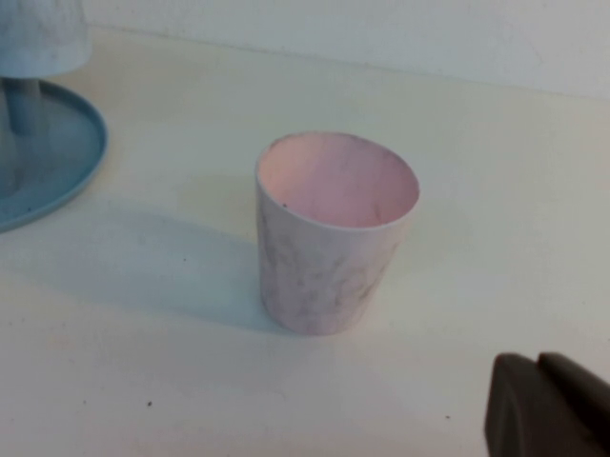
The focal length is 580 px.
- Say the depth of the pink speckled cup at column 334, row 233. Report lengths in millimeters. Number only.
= 245
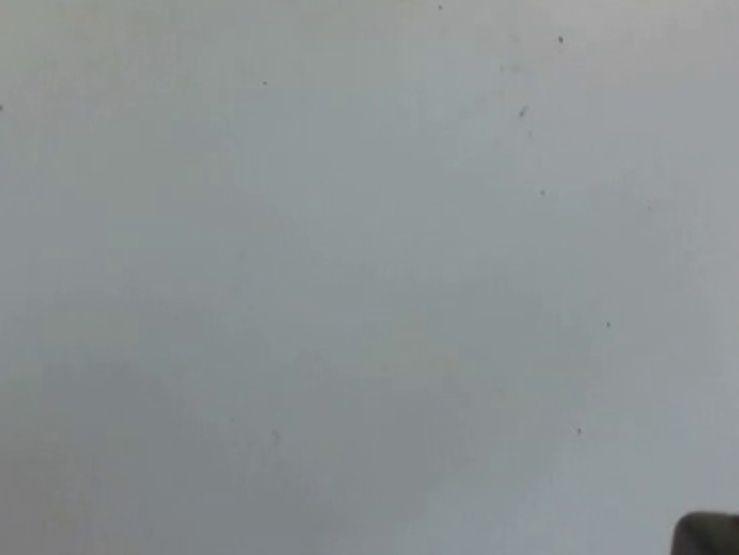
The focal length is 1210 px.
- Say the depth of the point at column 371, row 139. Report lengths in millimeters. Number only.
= 325
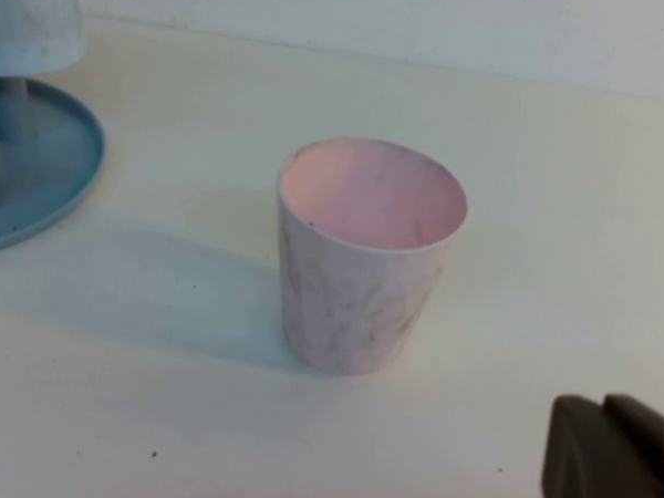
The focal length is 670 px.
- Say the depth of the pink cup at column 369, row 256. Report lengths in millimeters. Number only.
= 245
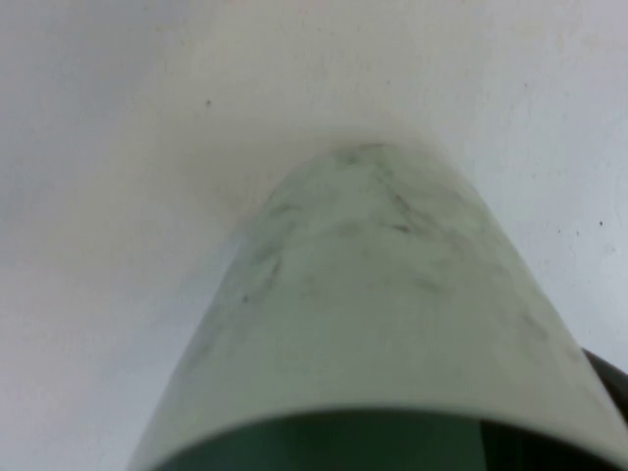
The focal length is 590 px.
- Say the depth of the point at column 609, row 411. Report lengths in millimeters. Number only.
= 90
